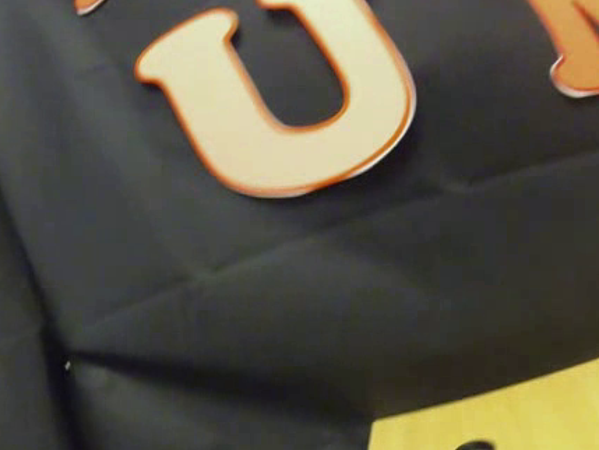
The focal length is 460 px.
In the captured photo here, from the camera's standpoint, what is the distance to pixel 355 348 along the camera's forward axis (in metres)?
0.60

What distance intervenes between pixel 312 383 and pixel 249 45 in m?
0.54

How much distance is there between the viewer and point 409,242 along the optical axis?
1.820 feet

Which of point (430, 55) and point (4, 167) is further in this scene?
point (4, 167)

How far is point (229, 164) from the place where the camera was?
0.57 m

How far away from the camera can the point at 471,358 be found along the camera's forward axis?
1.880 ft

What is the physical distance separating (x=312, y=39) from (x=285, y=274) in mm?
351

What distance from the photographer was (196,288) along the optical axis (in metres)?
0.62

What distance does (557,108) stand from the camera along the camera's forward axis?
47.8cm

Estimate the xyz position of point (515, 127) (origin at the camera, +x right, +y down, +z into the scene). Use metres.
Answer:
(0.263, -0.149, 0.495)

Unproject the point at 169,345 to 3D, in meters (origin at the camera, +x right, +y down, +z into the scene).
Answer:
(-0.196, 0.204, 0.631)

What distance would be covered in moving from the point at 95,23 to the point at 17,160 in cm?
27.8

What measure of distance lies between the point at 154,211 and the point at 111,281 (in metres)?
0.14

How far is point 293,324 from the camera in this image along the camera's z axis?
23.94 inches

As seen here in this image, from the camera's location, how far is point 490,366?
0.57 metres

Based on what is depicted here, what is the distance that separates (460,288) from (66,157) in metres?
0.61

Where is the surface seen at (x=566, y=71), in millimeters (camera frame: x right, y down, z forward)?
(334, -242, 462)

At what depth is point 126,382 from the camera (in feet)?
2.04

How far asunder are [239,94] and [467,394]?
1.860 ft

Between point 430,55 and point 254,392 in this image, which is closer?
point 430,55

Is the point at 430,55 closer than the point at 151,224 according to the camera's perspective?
Yes
